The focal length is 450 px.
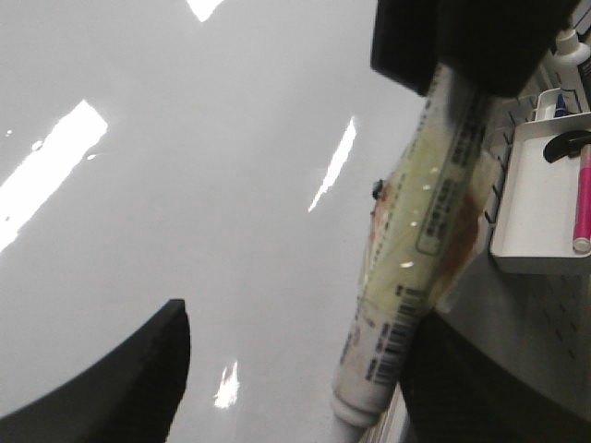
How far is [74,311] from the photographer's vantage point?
0.221m

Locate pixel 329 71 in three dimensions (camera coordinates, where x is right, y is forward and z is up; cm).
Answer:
(2.5, 34.8, 10.1)

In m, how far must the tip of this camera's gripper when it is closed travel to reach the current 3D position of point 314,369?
0.130

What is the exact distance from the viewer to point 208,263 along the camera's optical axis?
24.9 centimetres

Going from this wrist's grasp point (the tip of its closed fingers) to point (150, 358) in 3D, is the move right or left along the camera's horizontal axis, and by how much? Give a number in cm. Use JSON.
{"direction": "left", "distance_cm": 2.7}

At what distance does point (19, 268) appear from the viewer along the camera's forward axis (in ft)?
0.740

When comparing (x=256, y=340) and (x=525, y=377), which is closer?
(x=256, y=340)

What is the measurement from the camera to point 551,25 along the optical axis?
0.089 m

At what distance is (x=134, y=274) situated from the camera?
0.237 meters

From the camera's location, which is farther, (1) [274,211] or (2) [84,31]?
(2) [84,31]

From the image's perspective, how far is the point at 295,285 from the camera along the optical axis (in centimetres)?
25.5

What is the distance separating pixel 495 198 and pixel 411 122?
0.186 metres

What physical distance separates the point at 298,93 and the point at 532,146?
0.340 m

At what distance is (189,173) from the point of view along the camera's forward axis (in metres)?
0.275

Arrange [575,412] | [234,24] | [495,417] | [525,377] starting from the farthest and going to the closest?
[575,412] > [525,377] > [234,24] > [495,417]

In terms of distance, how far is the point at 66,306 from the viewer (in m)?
0.222

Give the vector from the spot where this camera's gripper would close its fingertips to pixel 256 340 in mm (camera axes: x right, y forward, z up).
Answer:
(-20, 119, -38)

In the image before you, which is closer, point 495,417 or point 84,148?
point 495,417

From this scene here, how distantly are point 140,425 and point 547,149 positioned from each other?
54.0 cm

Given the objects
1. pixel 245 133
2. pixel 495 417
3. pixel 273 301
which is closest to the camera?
pixel 495 417

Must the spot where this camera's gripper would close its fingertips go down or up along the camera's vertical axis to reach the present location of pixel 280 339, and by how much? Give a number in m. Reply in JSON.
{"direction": "down", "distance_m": 0.038}

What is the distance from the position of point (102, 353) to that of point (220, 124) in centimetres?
15.4

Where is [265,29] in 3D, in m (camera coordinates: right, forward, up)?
(-0.024, 0.357, 0.135)

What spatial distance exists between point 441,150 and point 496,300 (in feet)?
1.269

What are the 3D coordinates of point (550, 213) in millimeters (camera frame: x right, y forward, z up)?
(251, 452, -10)

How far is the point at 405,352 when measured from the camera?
10.5cm

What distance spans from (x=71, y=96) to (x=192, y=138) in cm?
7.8
